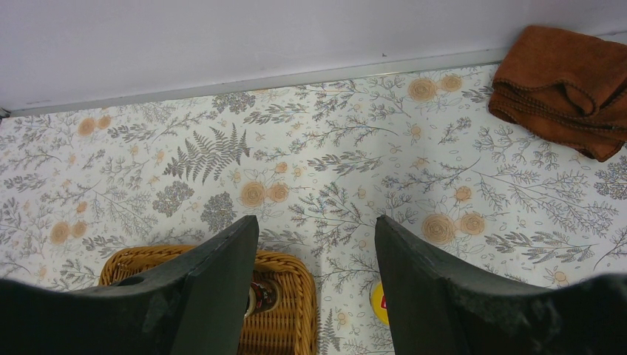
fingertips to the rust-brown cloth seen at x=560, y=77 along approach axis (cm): 24.7
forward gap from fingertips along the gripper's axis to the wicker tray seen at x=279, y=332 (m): 0.029
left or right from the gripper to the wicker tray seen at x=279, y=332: left
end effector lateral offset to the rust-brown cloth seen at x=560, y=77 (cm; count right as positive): 28.5
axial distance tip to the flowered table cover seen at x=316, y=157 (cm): 24.7
